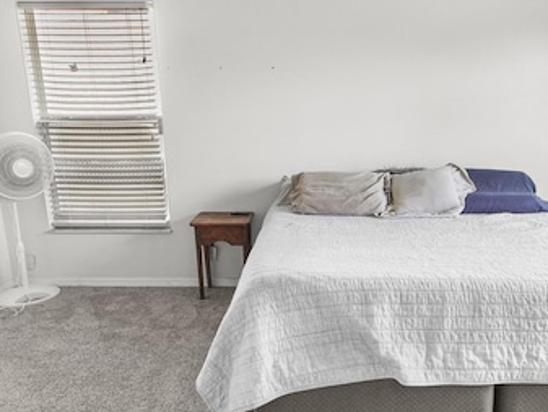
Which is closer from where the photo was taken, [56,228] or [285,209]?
[285,209]

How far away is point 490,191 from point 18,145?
10.1ft

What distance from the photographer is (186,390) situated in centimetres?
213

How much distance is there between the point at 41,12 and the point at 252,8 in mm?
1439

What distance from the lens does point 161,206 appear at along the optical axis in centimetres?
352

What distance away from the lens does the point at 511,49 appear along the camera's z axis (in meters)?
3.05

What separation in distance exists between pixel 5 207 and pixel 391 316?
3.16m

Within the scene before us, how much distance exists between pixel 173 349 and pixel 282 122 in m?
1.70

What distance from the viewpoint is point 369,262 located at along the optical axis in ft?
5.79

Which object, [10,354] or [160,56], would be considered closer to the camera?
[10,354]

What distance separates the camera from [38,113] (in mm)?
3495

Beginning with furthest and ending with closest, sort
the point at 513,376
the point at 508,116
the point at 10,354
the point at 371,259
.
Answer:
the point at 508,116
the point at 10,354
the point at 371,259
the point at 513,376

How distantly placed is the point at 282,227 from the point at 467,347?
3.79 ft

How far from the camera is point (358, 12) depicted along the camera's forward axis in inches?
124

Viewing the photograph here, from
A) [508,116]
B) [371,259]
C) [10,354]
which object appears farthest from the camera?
[508,116]

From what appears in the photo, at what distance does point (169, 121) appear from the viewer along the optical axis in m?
3.38

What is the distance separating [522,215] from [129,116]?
8.96ft

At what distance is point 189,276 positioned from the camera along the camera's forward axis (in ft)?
11.7

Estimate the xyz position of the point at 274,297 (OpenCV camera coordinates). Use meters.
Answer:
(0.01, 0.33, 1.59)

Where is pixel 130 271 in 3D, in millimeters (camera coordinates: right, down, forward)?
(-1087, 518, 3611)

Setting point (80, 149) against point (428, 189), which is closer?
point (428, 189)

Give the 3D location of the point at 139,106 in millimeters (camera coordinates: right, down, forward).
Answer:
(-935, -686, 3408)

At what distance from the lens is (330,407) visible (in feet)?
5.27
